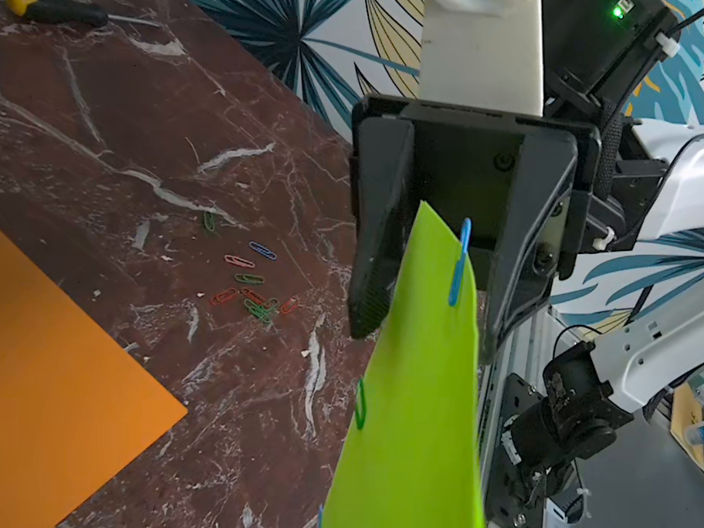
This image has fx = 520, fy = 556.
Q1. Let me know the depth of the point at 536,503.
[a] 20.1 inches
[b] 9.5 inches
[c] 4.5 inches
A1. [a] 20.1 inches

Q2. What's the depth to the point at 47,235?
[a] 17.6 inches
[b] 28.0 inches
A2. [a] 17.6 inches

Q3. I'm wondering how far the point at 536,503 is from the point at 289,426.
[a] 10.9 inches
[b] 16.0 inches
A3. [a] 10.9 inches

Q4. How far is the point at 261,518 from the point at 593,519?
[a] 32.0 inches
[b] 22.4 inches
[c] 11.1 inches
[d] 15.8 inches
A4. [d] 15.8 inches

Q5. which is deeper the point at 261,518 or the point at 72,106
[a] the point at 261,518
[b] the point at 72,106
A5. [b] the point at 72,106

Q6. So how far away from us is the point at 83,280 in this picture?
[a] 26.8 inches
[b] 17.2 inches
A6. [b] 17.2 inches

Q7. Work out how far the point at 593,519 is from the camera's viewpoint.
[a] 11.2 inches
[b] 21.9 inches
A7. [b] 21.9 inches

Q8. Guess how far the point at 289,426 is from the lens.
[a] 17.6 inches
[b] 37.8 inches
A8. [a] 17.6 inches

